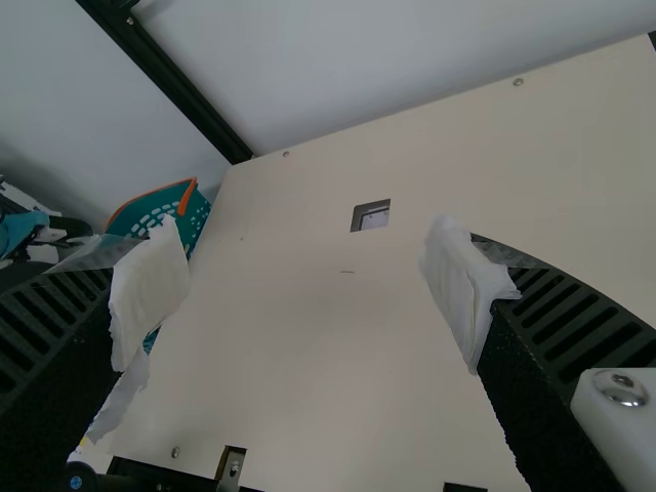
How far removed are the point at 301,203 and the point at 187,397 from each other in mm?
359

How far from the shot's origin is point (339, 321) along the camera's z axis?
1.740 feet

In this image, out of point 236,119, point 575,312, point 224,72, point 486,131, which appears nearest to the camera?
point 575,312

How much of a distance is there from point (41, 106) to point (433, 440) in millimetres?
1088

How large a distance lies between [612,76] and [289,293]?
20.62 inches

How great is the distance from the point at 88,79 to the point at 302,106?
0.470 meters

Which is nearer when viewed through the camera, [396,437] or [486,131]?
[396,437]

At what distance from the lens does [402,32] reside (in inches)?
25.08

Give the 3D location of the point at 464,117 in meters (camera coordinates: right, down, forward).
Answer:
(0.208, -0.196, 0.612)

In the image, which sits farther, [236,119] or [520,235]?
[236,119]

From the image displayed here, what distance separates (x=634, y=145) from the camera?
1.476ft

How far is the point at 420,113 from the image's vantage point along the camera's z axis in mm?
673

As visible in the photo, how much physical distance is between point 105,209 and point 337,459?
1.174m

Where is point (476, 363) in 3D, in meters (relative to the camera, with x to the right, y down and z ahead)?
(0.035, 0.028, 0.094)

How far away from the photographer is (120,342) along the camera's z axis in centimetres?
8.9

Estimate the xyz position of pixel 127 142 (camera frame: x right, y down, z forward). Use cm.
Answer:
(-49.9, -25.4, 99.0)

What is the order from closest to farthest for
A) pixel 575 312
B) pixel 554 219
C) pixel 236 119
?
pixel 575 312 → pixel 554 219 → pixel 236 119

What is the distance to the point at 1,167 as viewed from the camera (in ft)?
3.942

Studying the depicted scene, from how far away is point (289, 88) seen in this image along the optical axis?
0.768 m

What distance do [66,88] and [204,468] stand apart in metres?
0.848

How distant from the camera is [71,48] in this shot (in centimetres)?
78.9

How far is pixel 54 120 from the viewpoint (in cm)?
97.6

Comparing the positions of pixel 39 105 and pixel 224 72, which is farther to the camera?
pixel 39 105
